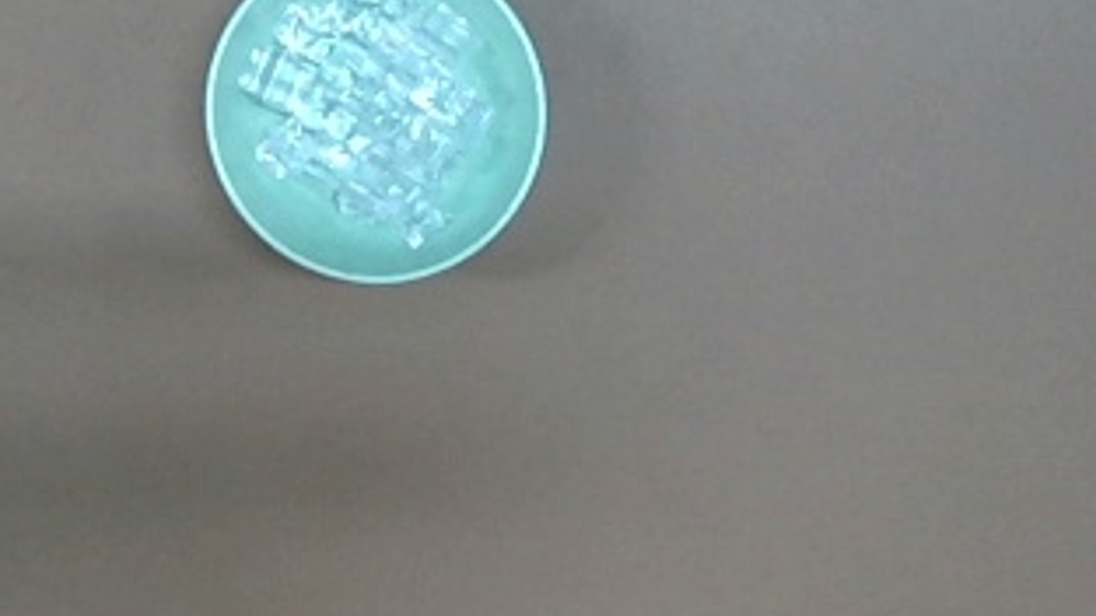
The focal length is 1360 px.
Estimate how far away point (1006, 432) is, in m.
0.614
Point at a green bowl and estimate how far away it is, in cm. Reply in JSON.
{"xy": [299, 218], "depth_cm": 56.4}
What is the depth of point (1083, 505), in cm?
62.2
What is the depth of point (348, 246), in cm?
56.6
